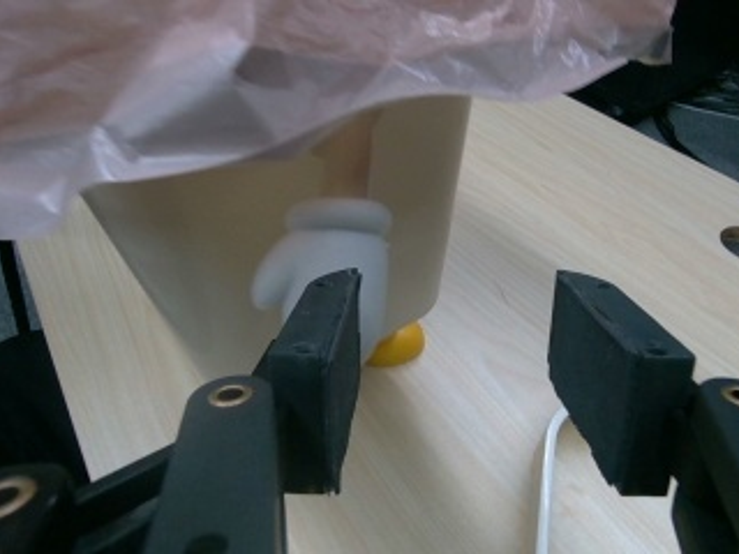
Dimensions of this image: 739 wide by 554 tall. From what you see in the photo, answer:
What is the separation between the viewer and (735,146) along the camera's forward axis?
1646 mm

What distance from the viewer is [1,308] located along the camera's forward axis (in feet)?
4.102

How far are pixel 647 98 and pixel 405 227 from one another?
1.819 metres

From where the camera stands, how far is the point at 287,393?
0.073 meters

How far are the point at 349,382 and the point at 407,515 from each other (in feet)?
0.726

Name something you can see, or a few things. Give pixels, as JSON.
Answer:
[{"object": "pale bin", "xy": [271, 243]}]

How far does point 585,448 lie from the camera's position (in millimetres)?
297

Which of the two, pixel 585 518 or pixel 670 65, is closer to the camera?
pixel 585 518

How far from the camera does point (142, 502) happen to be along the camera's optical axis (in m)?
0.067

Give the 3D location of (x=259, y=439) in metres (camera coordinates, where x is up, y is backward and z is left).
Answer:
(-0.020, -0.062, 0.013)

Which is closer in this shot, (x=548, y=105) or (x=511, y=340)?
(x=511, y=340)

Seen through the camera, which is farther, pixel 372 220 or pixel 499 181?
pixel 499 181

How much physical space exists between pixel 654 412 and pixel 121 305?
15.73 inches

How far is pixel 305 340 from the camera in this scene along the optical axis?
0.077 m

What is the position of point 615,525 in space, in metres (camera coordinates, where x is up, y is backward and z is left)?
(-0.138, -0.266, -0.136)

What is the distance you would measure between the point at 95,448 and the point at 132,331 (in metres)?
0.090

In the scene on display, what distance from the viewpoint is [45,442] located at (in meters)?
0.411

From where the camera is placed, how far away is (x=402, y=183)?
206mm
